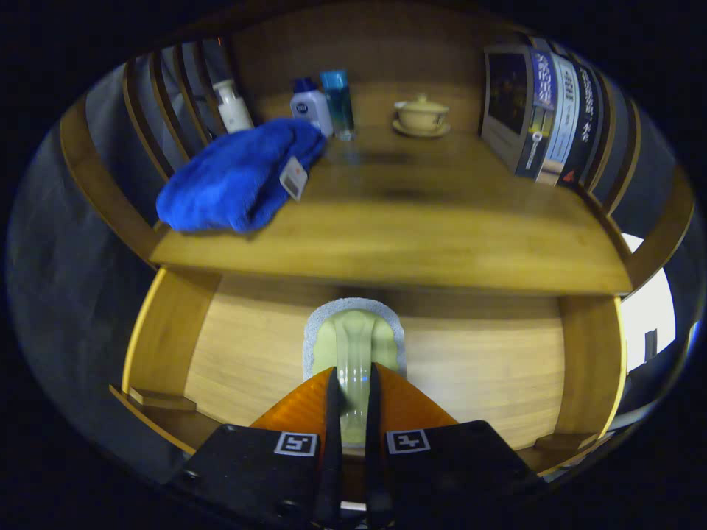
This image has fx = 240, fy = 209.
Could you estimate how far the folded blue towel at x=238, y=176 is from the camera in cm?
19.4 centimetres

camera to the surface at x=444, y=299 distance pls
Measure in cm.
26.5 centimetres

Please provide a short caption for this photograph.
Gripper above an open wooden drawer

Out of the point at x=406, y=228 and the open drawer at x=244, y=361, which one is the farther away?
The open drawer

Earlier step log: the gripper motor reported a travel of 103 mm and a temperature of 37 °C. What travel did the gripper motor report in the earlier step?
The gripper motor reported a travel of 103 mm.

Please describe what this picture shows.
A gripper with orange and black fingers reaches towards a pale green and grey item in an open wooden drawer, below a shelf holding a blue cloth, bottles, a lidded cup and books.

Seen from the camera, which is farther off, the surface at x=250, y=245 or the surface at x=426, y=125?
The surface at x=426, y=125

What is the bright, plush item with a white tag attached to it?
A blue towel or cloth

